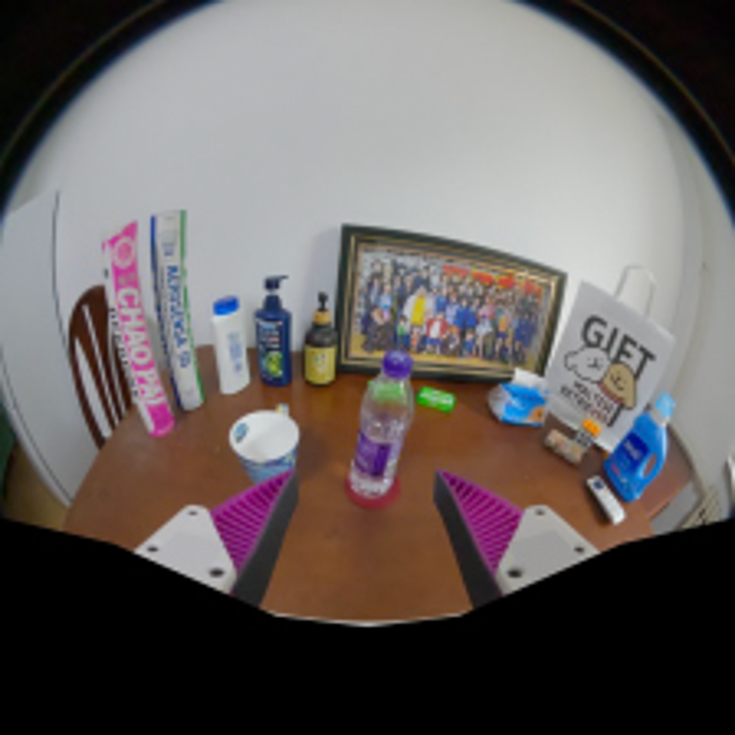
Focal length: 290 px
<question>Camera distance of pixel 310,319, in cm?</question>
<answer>about 72.9cm</answer>
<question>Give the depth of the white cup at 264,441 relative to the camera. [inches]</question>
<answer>about 15.5in</answer>
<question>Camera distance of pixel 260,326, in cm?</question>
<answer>about 54.2cm</answer>
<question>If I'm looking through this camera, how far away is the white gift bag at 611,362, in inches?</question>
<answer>about 19.0in</answer>
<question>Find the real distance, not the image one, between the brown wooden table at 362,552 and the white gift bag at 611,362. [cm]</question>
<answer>about 64.8cm</answer>
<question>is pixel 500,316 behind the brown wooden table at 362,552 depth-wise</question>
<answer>yes</answer>
